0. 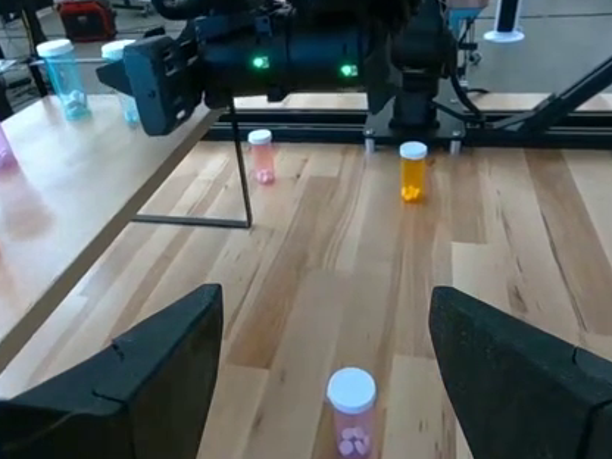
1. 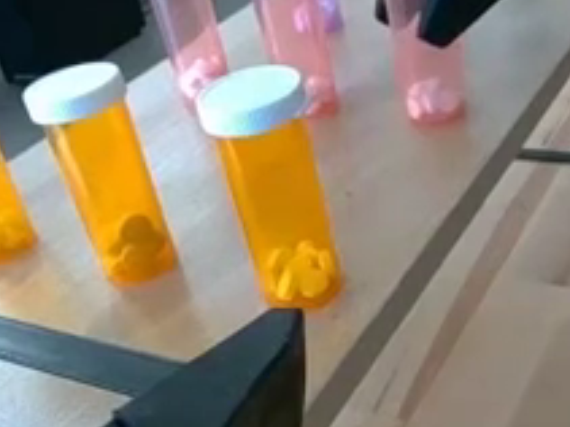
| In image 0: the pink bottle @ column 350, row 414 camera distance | 268 mm |
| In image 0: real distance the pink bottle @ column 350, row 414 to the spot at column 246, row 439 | 90 mm |
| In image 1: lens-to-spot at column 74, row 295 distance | 278 mm |
